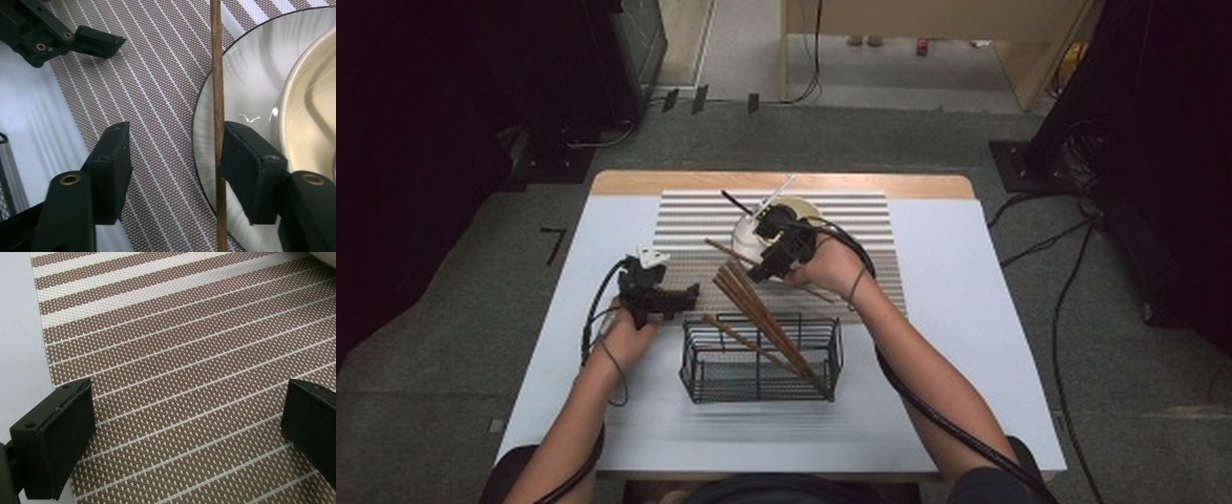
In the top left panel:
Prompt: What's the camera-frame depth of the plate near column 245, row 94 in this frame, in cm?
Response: 17.3 centimetres

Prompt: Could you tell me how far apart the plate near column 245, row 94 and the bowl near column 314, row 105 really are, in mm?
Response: 44 millimetres

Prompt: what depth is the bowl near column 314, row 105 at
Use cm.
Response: 15.5 centimetres

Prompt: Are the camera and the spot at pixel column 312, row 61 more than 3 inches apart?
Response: yes

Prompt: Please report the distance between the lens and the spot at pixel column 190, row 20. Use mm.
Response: 203 millimetres

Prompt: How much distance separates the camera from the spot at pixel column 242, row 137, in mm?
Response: 86 millimetres

